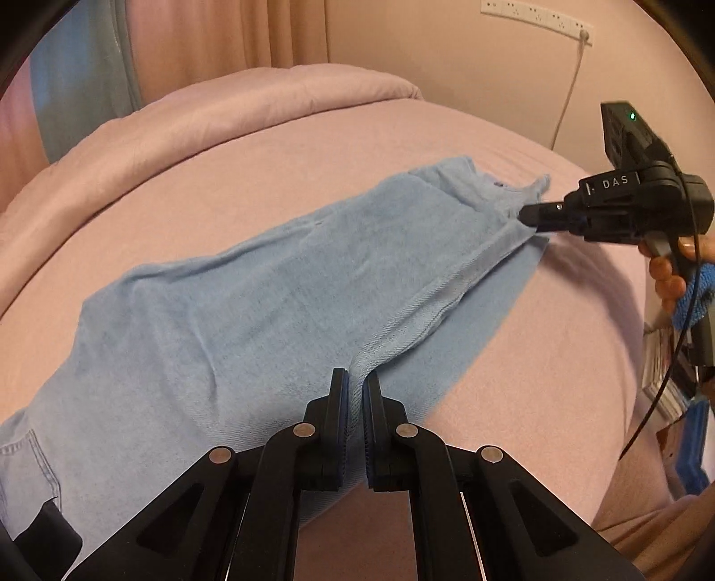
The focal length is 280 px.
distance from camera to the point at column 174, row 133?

approx. 0.320 metres

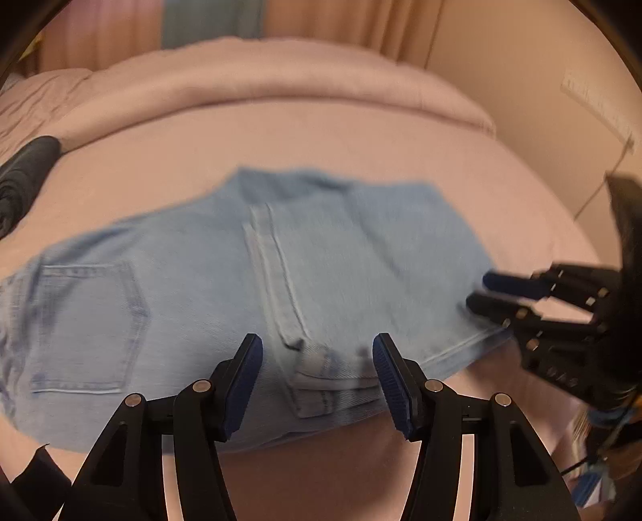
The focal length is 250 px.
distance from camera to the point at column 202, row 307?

approx. 0.143 metres

